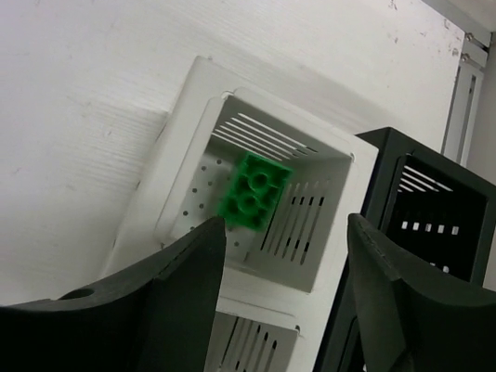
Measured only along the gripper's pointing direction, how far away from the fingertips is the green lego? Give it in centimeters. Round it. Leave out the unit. 6
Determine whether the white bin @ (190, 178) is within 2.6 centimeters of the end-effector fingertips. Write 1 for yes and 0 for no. 0
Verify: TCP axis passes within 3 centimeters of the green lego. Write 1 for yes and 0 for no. 0
